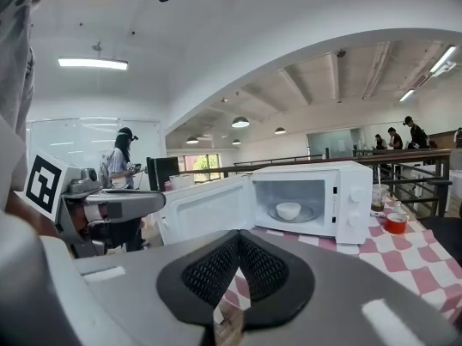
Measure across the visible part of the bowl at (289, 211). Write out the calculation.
True span: about 9.5 cm
Edge pixels: (276, 211), (300, 211)
Span in pixels = 300 - 276 = 24 px
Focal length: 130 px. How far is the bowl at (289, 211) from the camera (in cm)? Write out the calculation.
Distance from the camera = focal length * true span / span in pixels = 130 * 9.5 / 24 = 51.5 cm
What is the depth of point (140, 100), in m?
2.554
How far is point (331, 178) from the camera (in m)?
0.357
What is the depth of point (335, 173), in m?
0.349
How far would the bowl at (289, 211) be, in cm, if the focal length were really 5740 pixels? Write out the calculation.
Distance from the camera = focal length * true span / span in pixels = 5740 * 9.5 / 24 = 2272.1 cm
